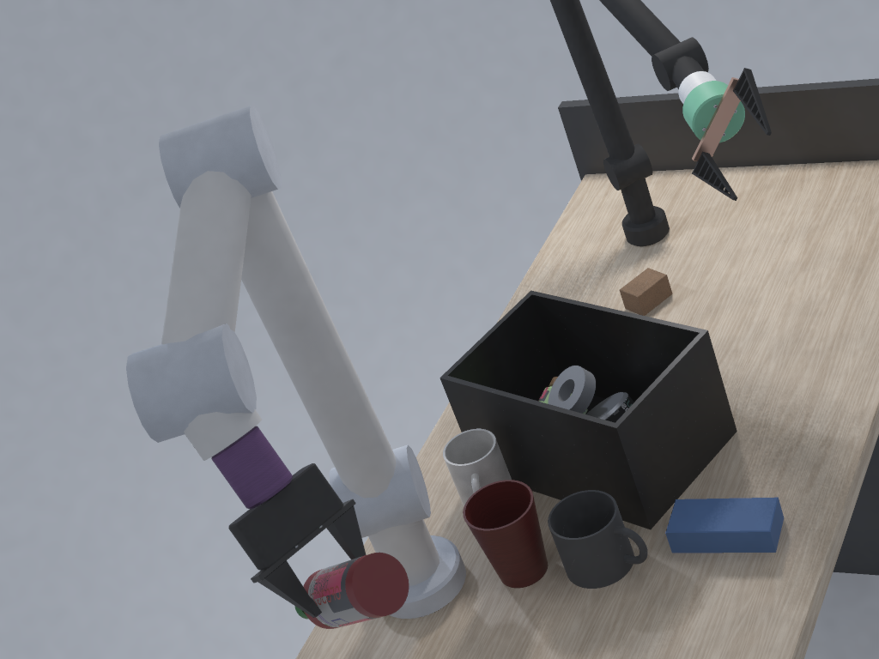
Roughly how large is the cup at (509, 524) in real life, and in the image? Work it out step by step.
Real size ≈ 13.3 cm
Endpoints: (486, 485), (541, 577)
Size in pixels = √((541 − 486)² + (577 − 485)²) = 107 px
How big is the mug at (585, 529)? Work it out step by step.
Real size ≈ 12.2 cm
Endpoints: (563, 498), (620, 579)
Size in pixels = √((620 − 563)² + (579 − 498)²) = 99 px
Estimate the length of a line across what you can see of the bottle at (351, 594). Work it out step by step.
Real size ≈ 5.9 cm
Endpoints: (342, 563), (360, 621)
Size in pixels = √((360 − 342)² + (621 − 563)²) = 61 px
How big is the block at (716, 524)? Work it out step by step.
Real size ≈ 13.7 cm
Endpoints: (668, 525), (782, 524)
Size in pixels = √((782 − 668)² + (525 − 524)²) = 114 px
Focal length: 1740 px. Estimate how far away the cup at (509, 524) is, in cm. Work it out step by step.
Depth = focal length × real size / size in pixels = 1740 × 13.3 / 107 = 216.3 cm
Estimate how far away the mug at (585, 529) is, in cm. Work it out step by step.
Depth = focal length × real size / size in pixels = 1740 × 12.2 / 99 = 214.4 cm
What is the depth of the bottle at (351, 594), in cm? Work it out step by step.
Depth = focal length × real size / size in pixels = 1740 × 5.9 / 61 = 168.3 cm
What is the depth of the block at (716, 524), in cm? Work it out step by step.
Depth = focal length × real size / size in pixels = 1740 × 13.7 / 114 = 209.1 cm
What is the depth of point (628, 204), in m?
2.696
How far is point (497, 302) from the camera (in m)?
4.459
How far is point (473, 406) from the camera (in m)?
2.292
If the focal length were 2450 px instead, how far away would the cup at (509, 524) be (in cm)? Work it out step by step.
Depth = focal length × real size / size in pixels = 2450 × 13.3 / 107 = 304.5 cm
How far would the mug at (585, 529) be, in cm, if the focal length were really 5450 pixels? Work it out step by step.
Depth = focal length × real size / size in pixels = 5450 × 12.2 / 99 = 671.6 cm
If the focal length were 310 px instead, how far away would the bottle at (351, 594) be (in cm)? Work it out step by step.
Depth = focal length × real size / size in pixels = 310 × 5.9 / 61 = 30.0 cm
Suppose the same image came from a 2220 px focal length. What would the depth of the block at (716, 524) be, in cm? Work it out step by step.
Depth = focal length × real size / size in pixels = 2220 × 13.7 / 114 = 266.8 cm
